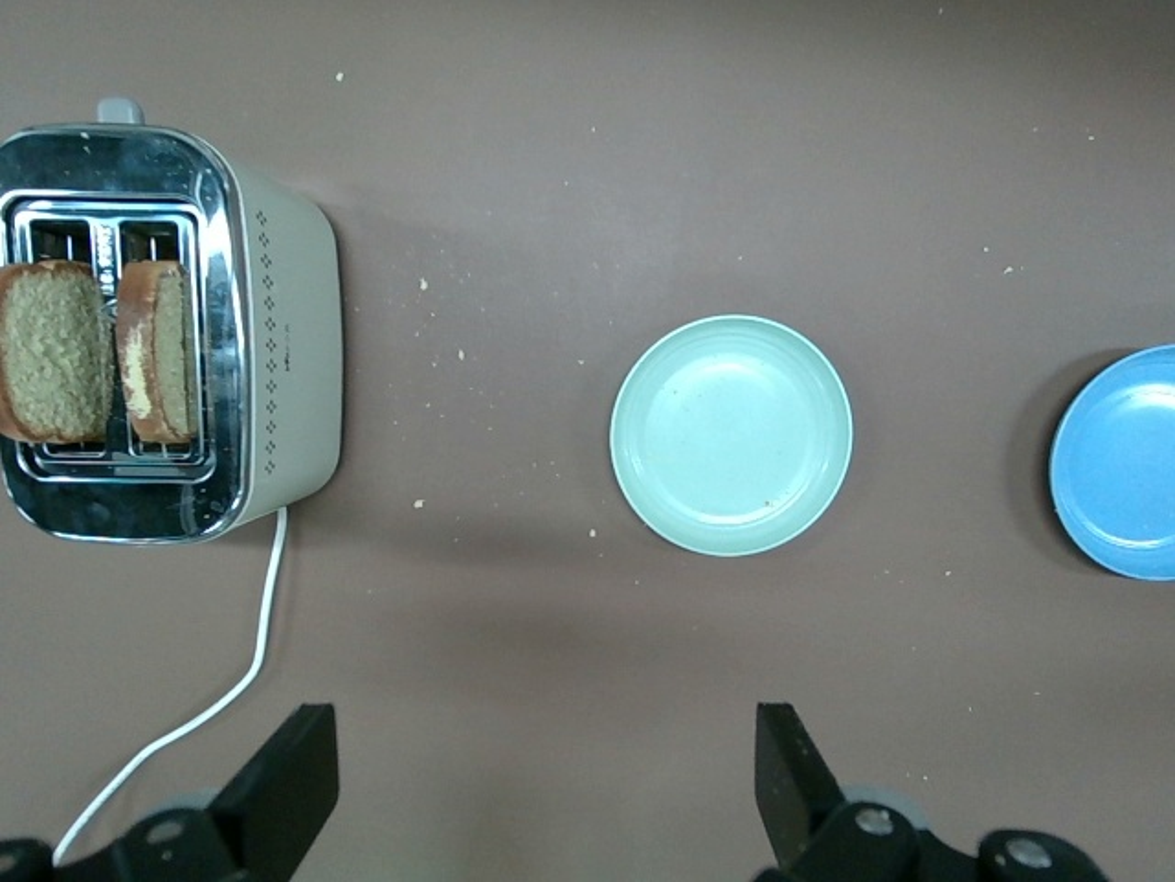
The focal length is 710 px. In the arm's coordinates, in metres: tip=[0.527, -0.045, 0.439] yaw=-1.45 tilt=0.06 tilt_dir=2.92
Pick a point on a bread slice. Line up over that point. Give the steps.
Bread slice: at (55, 331)
Spot straight below the gripper: (592, 446)
Offset right in the picture ≈ -0.303 m
Offset up in the picture ≈ 0.099 m
Picture right, in the arm's axes = (cos(yaw), sin(yaw)) = (cos(-1.45), sin(-1.45)) = (0.121, -0.993)
Picture up, in the arm's axes = (-sin(yaw), cos(yaw)) = (0.993, 0.121)
Move = offset right × picture right + offset up × picture up = -0.303 × (0.121, -0.993) + 0.099 × (0.993, 0.121) = (0.062, 0.313) m
Goal = tip + move = (0.527, -0.045) + (0.062, 0.313) = (0.589, 0.268) m
Length of the move = √(0.062² + 0.313²) = 0.319 m
Lined up to begin with (within 0.02 m)? 0.319 ≥ 0.02, so no
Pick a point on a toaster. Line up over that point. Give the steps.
Toaster: at (112, 192)
Spot straight below the gripper: (592, 446)
Offset right in the picture ≈ -0.268 m
Offset up in the picture ≈ 0.179 m
Picture right, in the arm's axes = (cos(yaw), sin(yaw)) = (cos(-1.45), sin(-1.45)) = (0.121, -0.993)
Picture up, in the arm's axes = (-sin(yaw), cos(yaw)) = (0.993, 0.121)
Move = offset right × picture right + offset up × picture up = -0.268 × (0.121, -0.993) + 0.179 × (0.993, 0.121) = (0.145, 0.288) m
Goal = tip + move = (0.527, -0.045) + (0.145, 0.288) = (0.672, 0.243) m
Length of the move = √(0.145² + 0.288²) = 0.322 m
Lined up to begin with (within 0.02 m)? 0.322 ≥ 0.02, so no
